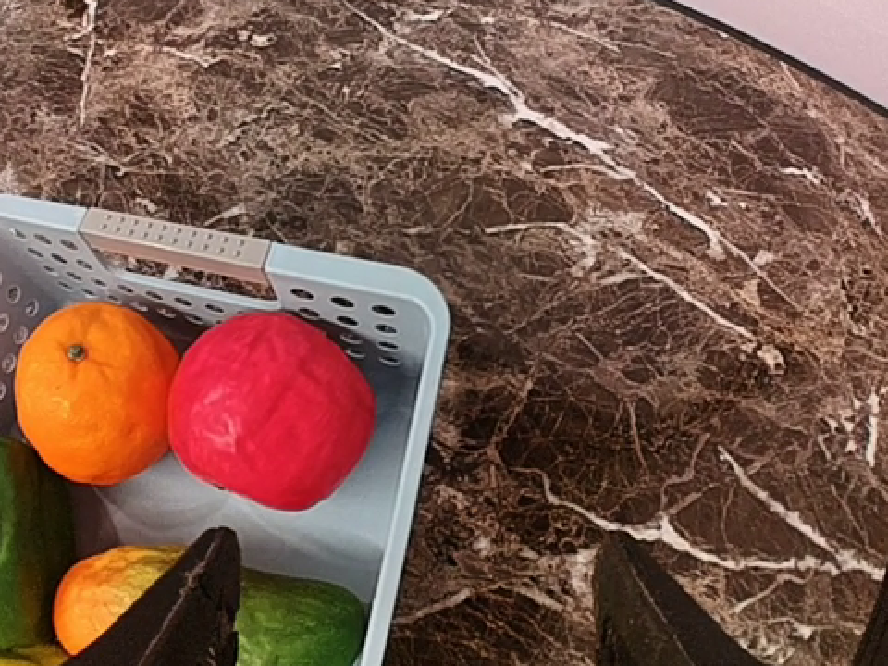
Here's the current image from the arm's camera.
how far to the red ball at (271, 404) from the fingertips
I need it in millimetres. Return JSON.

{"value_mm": 113}

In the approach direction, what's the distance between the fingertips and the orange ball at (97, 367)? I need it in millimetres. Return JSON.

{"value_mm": 109}

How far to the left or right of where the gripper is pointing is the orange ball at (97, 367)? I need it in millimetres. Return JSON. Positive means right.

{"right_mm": -119}

